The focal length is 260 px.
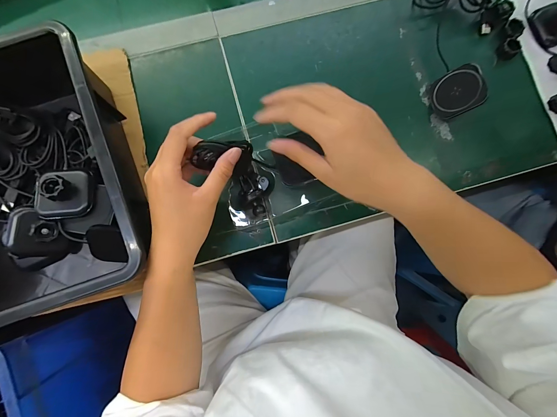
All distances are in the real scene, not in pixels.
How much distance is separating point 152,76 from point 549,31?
0.587m

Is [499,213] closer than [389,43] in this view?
No

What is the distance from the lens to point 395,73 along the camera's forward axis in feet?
1.203

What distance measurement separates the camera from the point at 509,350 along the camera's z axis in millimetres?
226

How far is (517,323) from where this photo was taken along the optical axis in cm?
23.7

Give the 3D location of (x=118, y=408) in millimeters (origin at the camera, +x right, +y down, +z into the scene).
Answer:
(-178, 222, 284)

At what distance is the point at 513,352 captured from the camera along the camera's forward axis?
0.224 metres

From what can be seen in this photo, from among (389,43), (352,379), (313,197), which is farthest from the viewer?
(389,43)

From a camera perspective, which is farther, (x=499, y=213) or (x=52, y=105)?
(x=499, y=213)

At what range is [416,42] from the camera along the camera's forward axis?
37.1 centimetres

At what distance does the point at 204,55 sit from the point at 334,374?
428 millimetres

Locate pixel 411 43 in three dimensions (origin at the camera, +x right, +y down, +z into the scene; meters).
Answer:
(0.192, -0.239, 0.372)

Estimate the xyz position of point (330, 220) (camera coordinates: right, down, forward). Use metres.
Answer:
(0.071, 0.016, 0.348)

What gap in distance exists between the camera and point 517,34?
36.9 cm

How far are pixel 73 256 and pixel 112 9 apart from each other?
1.158ft

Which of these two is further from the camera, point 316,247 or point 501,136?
point 316,247

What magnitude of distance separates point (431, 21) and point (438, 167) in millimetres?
214

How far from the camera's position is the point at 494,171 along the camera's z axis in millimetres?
359

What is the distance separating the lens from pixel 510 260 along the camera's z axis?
0.850ft

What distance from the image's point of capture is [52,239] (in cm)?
29.2

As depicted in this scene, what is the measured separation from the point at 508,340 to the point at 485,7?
0.436 m

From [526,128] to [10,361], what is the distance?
2.623ft

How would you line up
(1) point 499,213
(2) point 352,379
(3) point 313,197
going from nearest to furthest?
(2) point 352,379 < (3) point 313,197 < (1) point 499,213
